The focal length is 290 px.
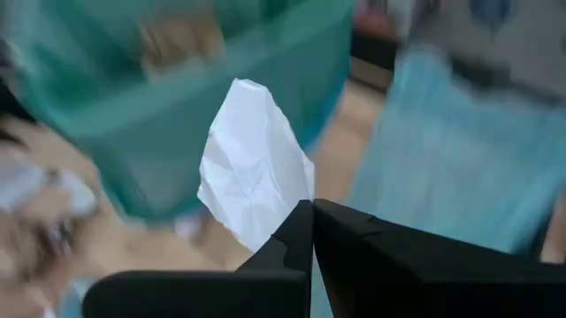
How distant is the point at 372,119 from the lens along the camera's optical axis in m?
0.466

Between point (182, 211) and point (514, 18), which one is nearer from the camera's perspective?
point (182, 211)

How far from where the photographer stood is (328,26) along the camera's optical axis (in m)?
0.196

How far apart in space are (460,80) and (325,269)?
0.495 meters

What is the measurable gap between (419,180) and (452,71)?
20.4cm

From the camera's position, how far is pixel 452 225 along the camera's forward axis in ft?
1.244

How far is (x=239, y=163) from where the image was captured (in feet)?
0.397

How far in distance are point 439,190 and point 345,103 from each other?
19.9cm

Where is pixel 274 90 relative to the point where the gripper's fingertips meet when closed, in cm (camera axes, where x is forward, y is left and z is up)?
(9.8, 1.7, 7.0)

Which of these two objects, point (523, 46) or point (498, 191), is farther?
point (523, 46)

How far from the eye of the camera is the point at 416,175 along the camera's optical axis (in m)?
0.415

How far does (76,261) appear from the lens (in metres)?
0.427

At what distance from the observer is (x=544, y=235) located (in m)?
0.366

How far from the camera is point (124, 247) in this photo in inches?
16.85

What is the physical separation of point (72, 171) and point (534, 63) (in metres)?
2.078

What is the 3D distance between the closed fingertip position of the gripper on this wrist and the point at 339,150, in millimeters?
353

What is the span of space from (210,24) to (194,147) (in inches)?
6.91

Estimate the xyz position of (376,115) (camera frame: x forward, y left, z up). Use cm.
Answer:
(46.8, -15.1, 7.6)

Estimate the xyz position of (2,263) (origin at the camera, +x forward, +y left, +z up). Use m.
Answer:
(0.438, 0.433, -0.157)

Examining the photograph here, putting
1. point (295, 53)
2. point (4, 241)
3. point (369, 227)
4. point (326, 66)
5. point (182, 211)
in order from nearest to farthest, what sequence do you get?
point (369, 227)
point (295, 53)
point (326, 66)
point (182, 211)
point (4, 241)

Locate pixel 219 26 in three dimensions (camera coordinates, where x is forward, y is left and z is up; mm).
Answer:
(323, 73, 154)

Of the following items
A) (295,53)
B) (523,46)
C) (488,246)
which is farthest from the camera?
(523,46)

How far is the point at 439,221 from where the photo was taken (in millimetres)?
384

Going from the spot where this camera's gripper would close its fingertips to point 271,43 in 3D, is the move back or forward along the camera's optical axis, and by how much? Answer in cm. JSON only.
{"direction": "forward", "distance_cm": 7.6}

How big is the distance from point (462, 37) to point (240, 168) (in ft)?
6.487

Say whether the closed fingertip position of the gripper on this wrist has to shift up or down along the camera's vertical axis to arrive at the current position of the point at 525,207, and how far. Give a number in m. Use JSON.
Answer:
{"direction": "down", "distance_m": 0.041}

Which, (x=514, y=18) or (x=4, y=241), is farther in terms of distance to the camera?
(x=514, y=18)
